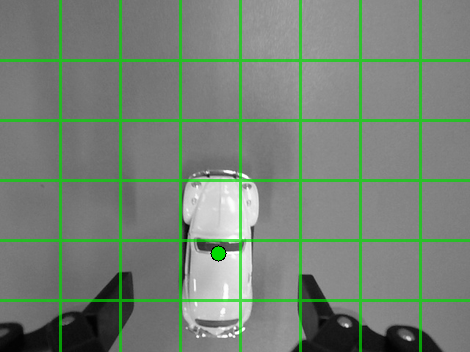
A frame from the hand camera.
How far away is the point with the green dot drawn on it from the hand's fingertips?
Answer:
0.6 in
